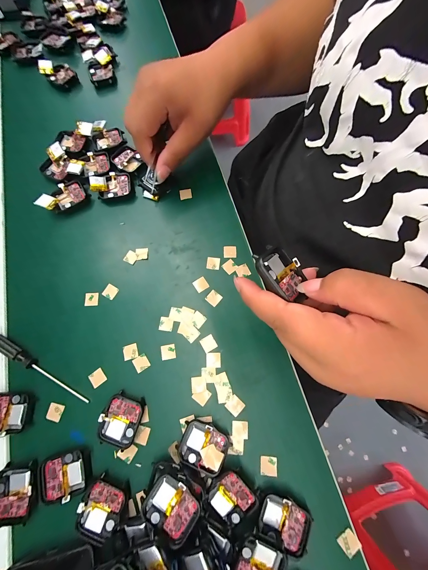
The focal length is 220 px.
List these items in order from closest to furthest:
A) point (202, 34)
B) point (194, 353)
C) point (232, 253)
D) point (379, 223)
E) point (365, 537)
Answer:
point (379, 223)
point (194, 353)
point (232, 253)
point (365, 537)
point (202, 34)

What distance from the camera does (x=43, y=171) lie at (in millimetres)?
309

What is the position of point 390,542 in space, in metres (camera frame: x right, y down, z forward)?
(0.569, 0.833, 0.727)

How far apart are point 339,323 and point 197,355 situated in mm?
156

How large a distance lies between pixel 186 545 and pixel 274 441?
0.106m

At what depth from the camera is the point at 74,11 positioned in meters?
0.401

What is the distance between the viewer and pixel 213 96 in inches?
9.23

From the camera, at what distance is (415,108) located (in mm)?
141

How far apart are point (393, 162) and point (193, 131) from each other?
0.187m

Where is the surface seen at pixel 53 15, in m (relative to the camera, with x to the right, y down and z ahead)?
(-0.290, -0.487, 0.407)

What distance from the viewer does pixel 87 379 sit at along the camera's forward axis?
0.240 meters

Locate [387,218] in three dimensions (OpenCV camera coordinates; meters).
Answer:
(0.140, -0.053, 0.181)

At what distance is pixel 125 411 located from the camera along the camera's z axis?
224 millimetres

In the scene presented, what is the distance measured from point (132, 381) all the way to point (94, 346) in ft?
0.193

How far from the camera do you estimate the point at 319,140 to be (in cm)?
21.8

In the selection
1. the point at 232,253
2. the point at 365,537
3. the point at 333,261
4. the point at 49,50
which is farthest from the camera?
the point at 365,537

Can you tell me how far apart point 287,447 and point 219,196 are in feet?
0.977

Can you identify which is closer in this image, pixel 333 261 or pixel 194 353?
pixel 333 261

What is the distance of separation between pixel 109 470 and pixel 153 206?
295mm

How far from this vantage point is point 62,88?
0.361m

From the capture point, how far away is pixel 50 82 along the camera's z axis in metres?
0.359

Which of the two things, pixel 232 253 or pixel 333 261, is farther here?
pixel 232 253
